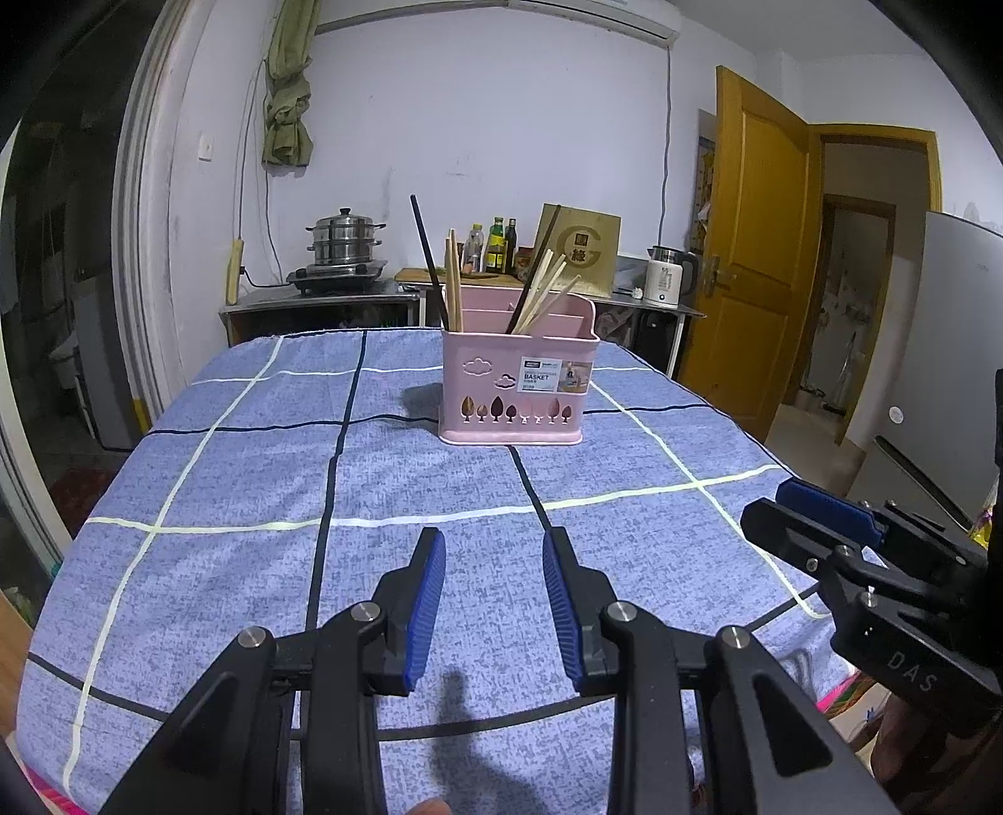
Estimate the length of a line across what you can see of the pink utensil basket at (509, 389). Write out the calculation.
True span ≈ 13.8 cm
Edge pixels: (443, 364), (591, 370)
Apparent span = √((591 − 443)² + (370 − 364)²) = 148 px
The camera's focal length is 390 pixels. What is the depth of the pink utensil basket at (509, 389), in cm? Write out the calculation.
Depth = focal length × true span / apparent span = 390 × 13.8 / 148 = 36.4 cm
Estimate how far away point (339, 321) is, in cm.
128.9
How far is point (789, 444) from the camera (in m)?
2.032
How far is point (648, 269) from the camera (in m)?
1.321
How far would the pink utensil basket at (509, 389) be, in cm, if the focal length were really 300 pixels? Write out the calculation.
Depth = focal length × true span / apparent span = 300 × 13.8 / 148 = 28.0 cm
